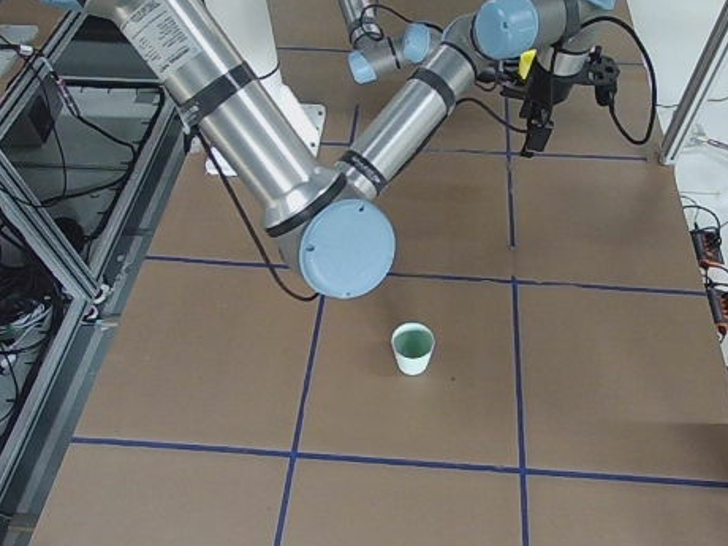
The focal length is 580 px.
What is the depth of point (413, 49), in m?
1.248
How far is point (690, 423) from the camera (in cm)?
105.7
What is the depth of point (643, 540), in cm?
94.2
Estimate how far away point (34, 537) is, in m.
0.943
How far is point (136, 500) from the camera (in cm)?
97.8
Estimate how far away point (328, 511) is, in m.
0.968
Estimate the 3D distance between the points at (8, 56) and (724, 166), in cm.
205.8
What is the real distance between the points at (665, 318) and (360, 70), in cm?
86.7
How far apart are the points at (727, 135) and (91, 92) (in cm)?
270.0
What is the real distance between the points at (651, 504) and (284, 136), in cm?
82.6
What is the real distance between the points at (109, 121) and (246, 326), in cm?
195.0
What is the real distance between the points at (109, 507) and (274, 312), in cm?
44.5
